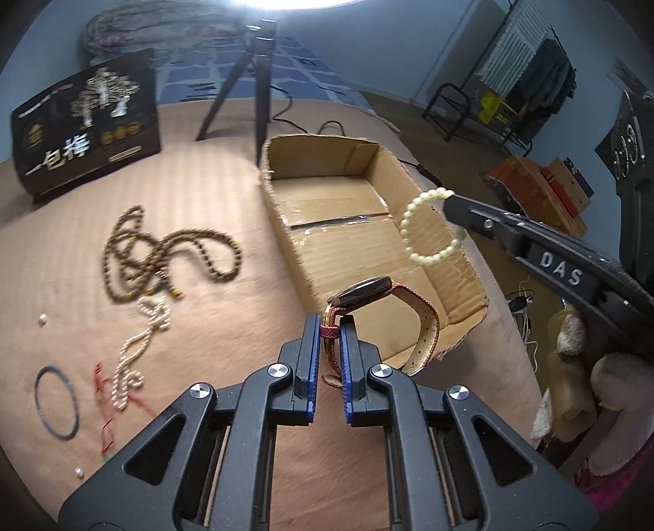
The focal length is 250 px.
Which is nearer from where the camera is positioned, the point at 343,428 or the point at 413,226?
the point at 343,428

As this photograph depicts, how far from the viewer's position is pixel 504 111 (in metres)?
1.416

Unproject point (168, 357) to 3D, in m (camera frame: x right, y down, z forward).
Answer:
(-0.131, 0.083, 0.165)

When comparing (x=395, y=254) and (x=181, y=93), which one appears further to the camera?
(x=181, y=93)

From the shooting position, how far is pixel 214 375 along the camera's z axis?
0.564ft

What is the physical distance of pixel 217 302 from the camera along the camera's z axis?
20.5 cm

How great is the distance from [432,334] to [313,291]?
8.3 centimetres

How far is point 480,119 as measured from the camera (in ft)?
4.998

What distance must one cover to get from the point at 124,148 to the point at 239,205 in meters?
0.192

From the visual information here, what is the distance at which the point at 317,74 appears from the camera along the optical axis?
650 mm

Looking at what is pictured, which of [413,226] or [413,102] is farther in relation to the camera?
[413,102]

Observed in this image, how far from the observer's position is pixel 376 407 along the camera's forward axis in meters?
0.064

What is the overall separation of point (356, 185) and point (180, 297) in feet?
0.850

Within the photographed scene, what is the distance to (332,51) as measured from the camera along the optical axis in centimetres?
124.1

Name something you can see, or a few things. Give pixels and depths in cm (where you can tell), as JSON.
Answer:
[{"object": "small white pearl strand", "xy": [138, 351]}, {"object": "tangled brown bead necklace", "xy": [163, 253]}, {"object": "cardboard box", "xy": [469, 281], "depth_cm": 24.0}, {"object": "red cord", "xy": [99, 378]}, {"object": "tan blanket", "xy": [196, 196], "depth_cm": 25.8}, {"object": "black printed bag", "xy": [88, 119]}]

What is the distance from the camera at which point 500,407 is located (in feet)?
0.745

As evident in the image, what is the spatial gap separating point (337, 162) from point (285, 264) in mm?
162

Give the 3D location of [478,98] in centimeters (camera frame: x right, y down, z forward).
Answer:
(124.3, -131.1, 148.8)
